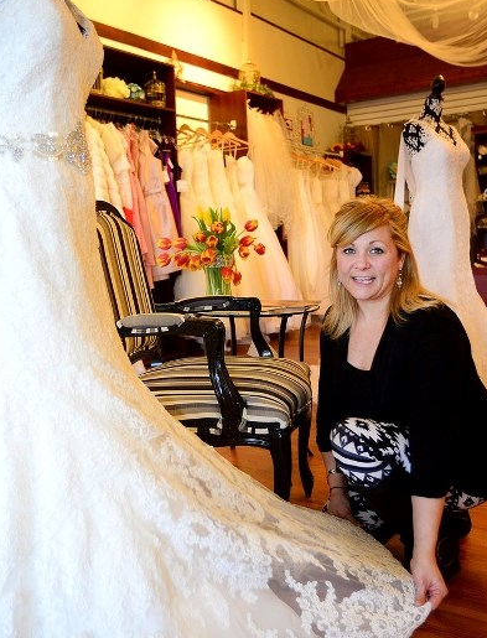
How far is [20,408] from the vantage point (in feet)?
3.58

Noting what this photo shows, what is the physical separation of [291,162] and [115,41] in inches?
81.2

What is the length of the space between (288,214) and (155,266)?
183cm

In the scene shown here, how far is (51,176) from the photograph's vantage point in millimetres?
1176

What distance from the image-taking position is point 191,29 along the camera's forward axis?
586 cm

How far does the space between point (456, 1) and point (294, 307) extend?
7.62 feet

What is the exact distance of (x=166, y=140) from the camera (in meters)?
5.01

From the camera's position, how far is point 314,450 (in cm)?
299

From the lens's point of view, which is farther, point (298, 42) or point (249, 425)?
point (298, 42)

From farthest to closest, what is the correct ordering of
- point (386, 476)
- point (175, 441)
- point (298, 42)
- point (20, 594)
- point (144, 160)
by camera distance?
1. point (298, 42)
2. point (144, 160)
3. point (386, 476)
4. point (175, 441)
5. point (20, 594)

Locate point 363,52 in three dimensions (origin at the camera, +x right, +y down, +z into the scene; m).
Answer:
(1.45, -3.22, 8.27)

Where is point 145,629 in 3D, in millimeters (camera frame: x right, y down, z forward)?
(-149, 474, 1019)

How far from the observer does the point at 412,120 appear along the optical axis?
3.54 metres

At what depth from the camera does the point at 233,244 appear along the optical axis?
3.10 metres

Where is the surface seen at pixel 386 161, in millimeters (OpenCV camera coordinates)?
(1726, -1905, 8260)

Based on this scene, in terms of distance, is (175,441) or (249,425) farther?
(249,425)

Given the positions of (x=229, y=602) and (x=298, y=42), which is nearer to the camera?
(x=229, y=602)

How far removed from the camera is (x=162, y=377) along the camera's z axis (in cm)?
205

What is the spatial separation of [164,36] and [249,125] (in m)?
0.99

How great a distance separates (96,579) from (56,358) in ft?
1.18

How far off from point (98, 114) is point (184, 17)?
1.57 m

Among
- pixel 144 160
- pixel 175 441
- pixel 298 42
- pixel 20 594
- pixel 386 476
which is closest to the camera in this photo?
pixel 20 594

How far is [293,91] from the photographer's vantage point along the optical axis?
746cm
